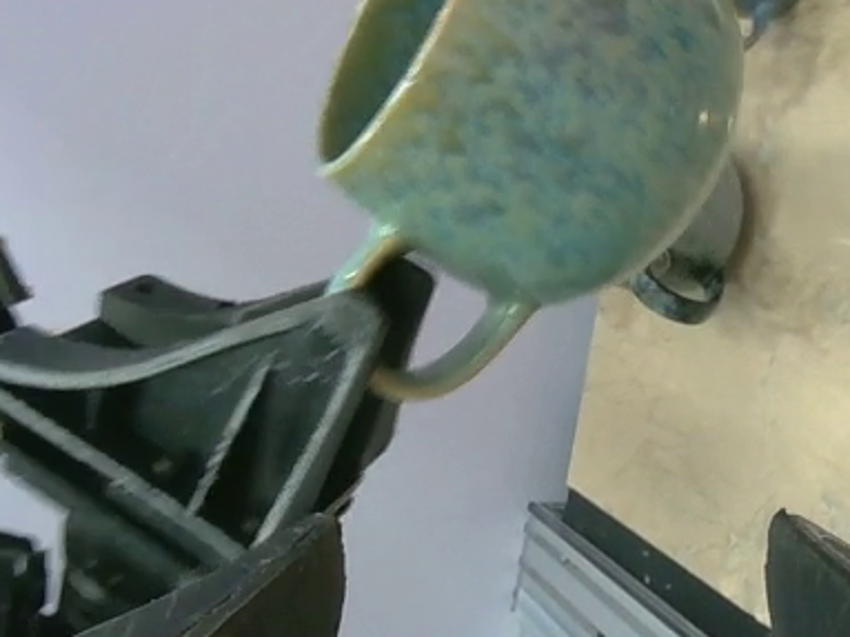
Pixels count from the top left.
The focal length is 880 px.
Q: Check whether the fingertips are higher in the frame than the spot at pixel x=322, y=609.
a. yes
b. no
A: a
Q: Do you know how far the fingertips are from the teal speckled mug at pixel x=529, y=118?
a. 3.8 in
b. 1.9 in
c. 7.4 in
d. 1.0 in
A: a
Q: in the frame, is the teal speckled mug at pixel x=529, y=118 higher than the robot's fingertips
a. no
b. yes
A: b
